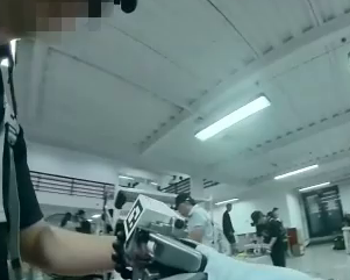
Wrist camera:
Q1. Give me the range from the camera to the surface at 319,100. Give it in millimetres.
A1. Approx. 2229 millimetres

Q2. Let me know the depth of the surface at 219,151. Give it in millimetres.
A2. Approx. 3917 millimetres

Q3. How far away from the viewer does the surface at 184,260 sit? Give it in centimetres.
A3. Approx. 18.0 centimetres

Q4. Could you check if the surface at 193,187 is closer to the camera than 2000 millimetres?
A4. Nope

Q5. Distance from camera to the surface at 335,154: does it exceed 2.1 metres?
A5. Yep

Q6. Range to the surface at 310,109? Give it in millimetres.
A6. Approx. 2436 millimetres

